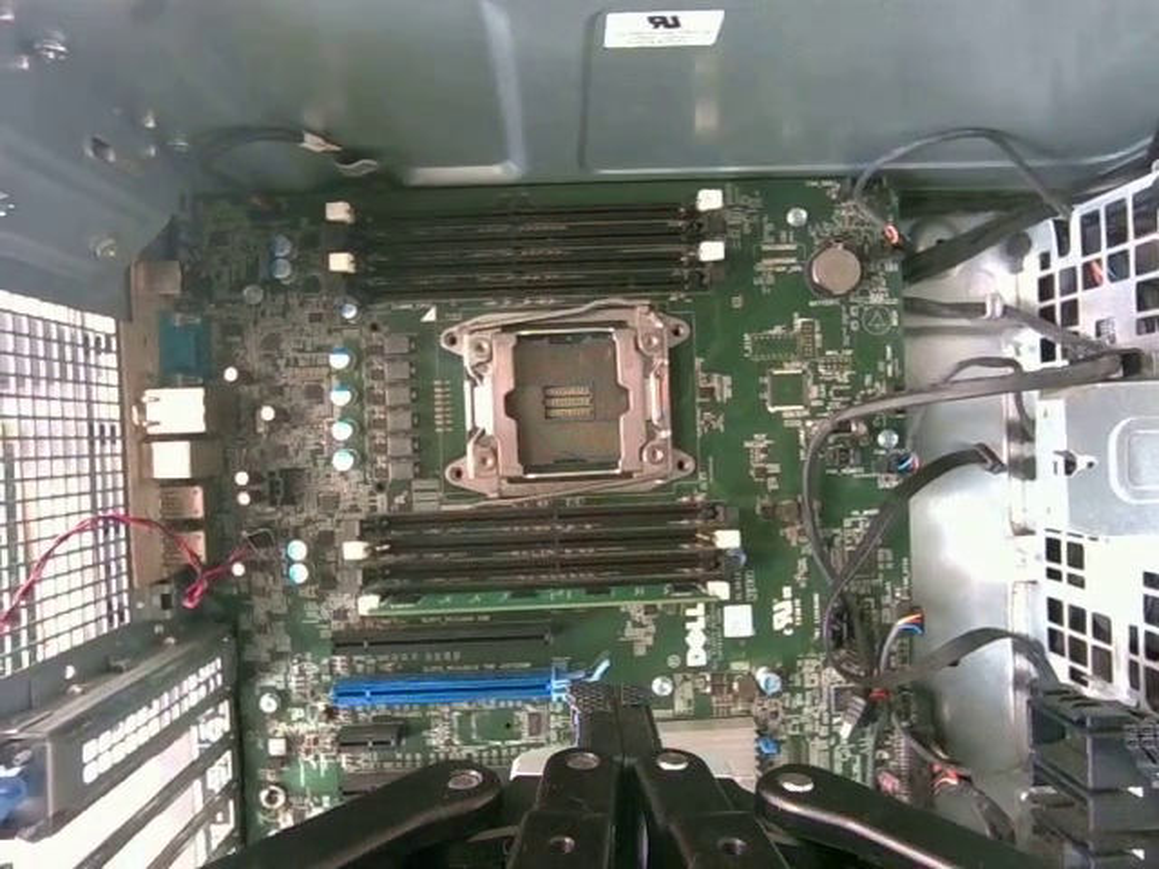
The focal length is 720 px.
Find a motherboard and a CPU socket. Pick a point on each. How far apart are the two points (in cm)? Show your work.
Motherboard: at (497, 435), depth: about 29.1 cm
CPU socket: at (569, 415), depth: about 29.7 cm
Gap in the image plane: about 3.1 cm
Depth gap = 29.7 - 29.1 = 0.6 cm
Distance = sqrt(gap in the image plane^2 + depth gap^2) = sqrt(3.1^2 + 0.6^2) = 3.2 cm
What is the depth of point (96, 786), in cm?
20.6
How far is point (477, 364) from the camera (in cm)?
29.5
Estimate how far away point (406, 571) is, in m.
0.296
